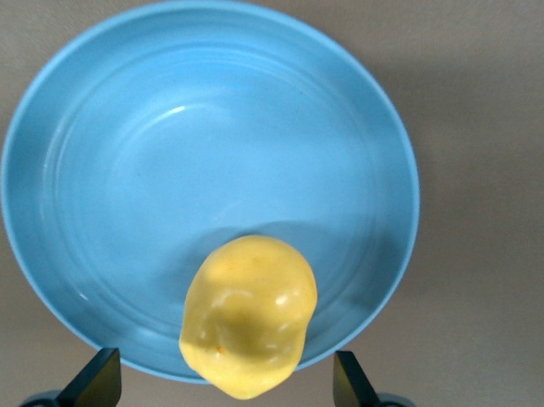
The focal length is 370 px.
What forward distance along the approach axis separates the fingertips from the plate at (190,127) in m?
0.025 m.
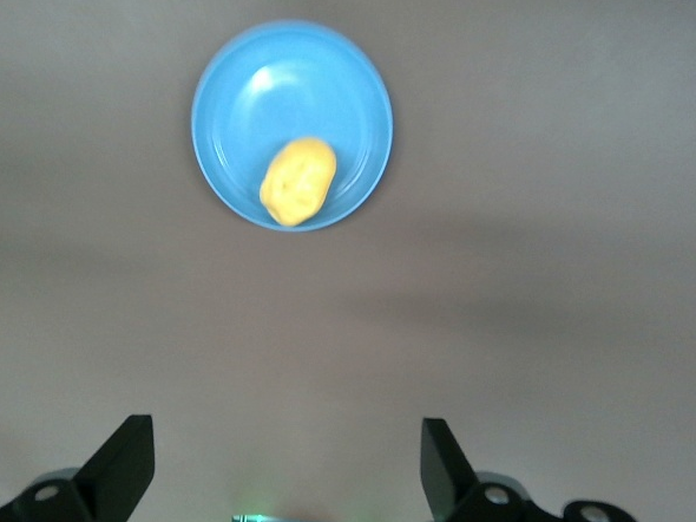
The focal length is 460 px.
What forward distance along the approach axis separates the fingertips from the plate at (288,82) in m?
0.319 m.
